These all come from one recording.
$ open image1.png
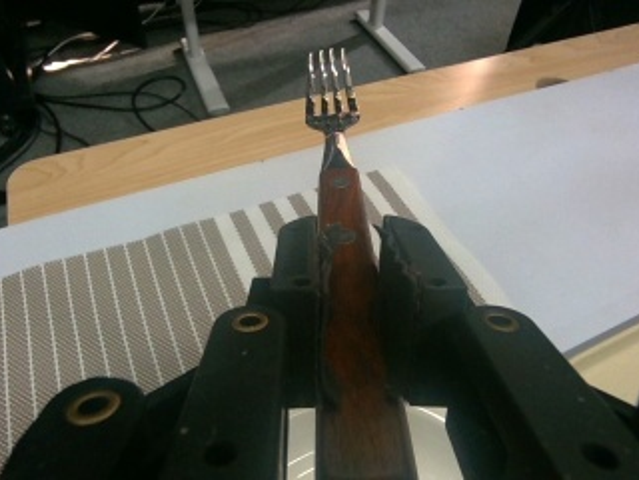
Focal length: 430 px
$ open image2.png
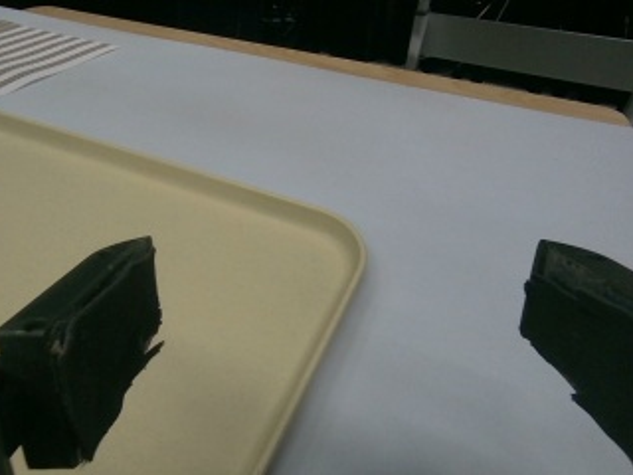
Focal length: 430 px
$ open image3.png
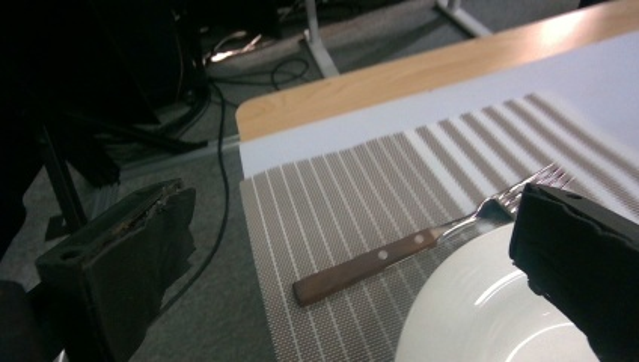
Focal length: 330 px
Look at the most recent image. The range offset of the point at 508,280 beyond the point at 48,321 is 11.7cm.
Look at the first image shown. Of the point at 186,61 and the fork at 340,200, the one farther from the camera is the point at 186,61.
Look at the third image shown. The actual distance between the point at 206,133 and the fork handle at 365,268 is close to 118.1cm.
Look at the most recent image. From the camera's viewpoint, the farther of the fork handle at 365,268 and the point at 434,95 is the point at 434,95.
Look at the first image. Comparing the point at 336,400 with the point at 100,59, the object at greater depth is the point at 100,59.
